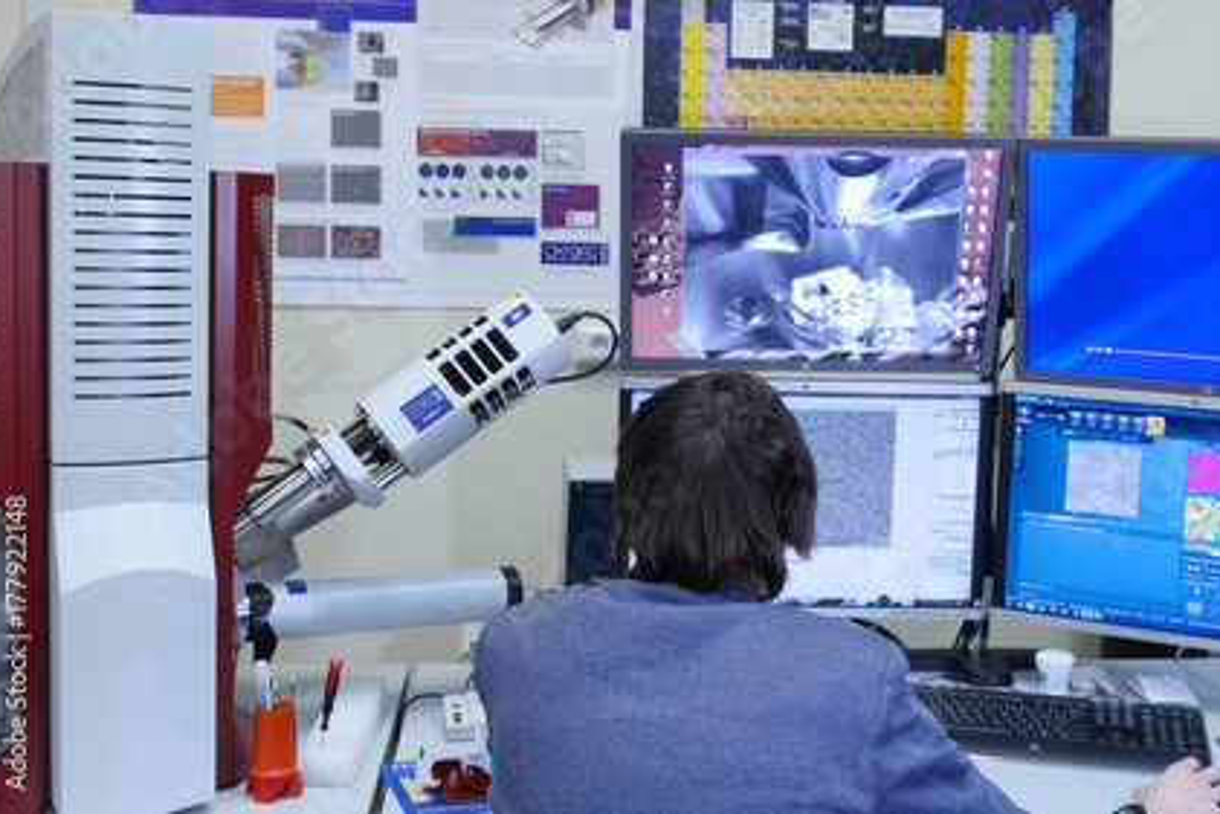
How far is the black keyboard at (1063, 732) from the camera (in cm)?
181.8
